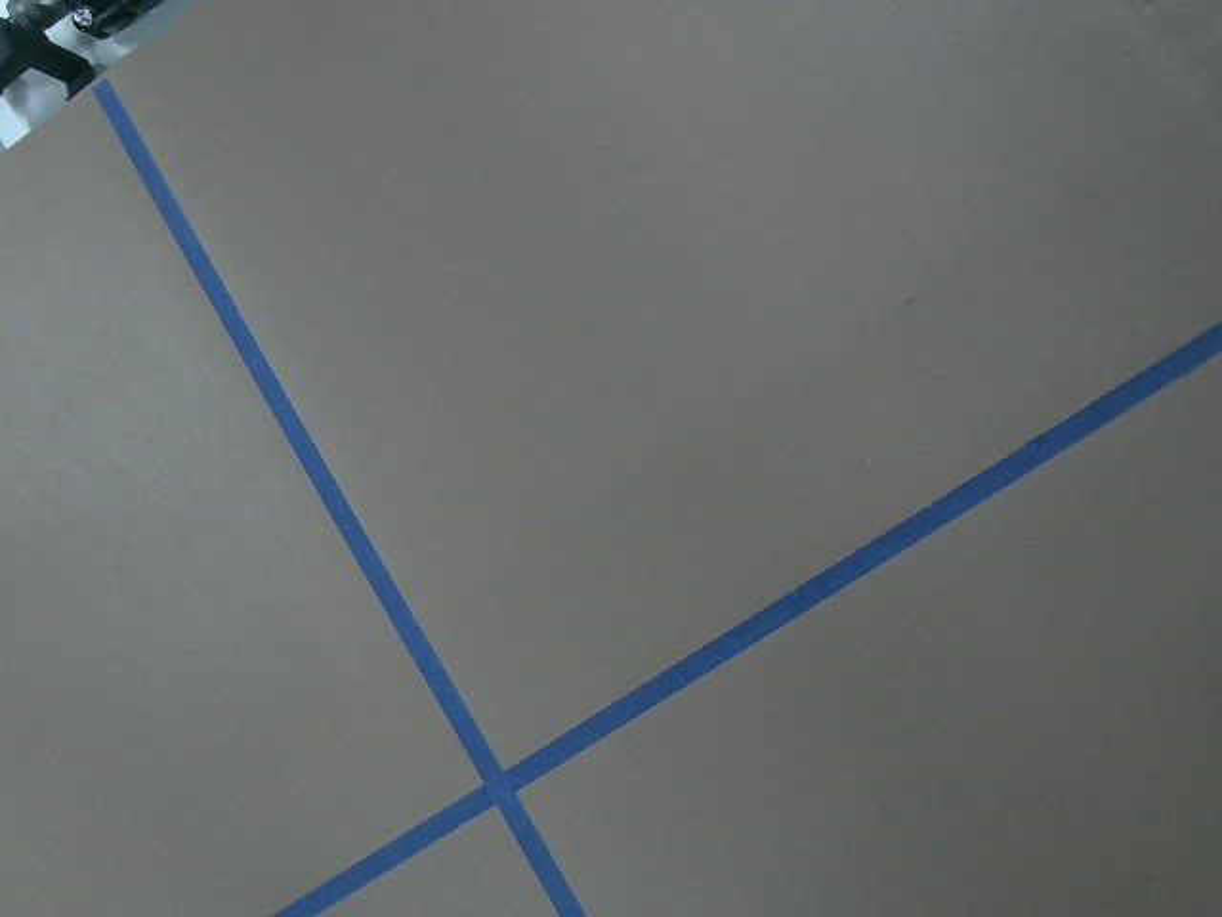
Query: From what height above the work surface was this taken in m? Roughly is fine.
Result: The camera is at 0.38 m.
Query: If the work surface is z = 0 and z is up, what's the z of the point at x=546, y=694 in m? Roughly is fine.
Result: Its height is 0.00 m.
